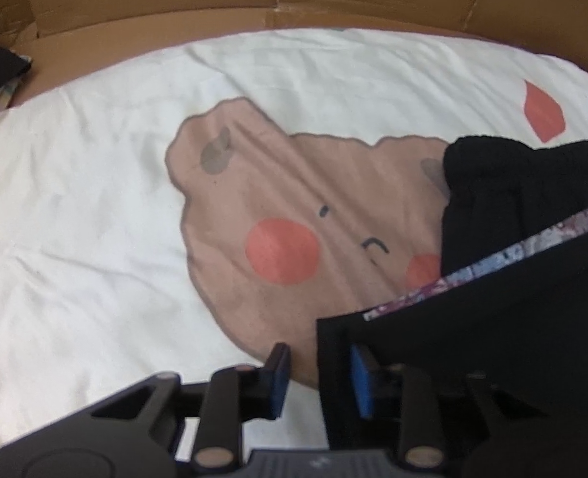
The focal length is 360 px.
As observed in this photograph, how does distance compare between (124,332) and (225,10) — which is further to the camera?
(225,10)

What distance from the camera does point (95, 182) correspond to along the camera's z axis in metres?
0.206

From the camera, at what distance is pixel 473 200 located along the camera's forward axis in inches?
7.09

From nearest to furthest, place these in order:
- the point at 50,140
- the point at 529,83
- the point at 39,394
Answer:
the point at 39,394, the point at 50,140, the point at 529,83

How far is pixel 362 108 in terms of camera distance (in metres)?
0.237

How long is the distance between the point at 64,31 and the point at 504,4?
1.694ft

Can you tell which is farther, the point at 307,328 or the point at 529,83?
the point at 529,83

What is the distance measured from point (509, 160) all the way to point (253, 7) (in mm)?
321

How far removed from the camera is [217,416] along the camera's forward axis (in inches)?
2.75

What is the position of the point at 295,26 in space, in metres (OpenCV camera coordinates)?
(-0.002, -0.214, 0.317)

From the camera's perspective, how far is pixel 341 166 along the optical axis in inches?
8.33

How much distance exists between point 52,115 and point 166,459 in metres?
0.268

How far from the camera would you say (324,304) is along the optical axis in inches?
6.69

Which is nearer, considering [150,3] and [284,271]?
[284,271]

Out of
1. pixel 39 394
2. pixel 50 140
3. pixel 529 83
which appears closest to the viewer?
pixel 39 394

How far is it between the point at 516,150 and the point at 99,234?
0.252 m

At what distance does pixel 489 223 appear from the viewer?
6.79 inches

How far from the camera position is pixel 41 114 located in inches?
8.45

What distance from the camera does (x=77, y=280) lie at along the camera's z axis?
17.5cm

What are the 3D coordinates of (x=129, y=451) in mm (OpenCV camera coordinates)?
(-32, 39, 54)

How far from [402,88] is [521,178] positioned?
11.9 cm

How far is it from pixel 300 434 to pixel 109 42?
15.32 inches

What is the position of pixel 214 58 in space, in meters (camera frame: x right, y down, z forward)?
(-0.066, -0.146, 0.260)
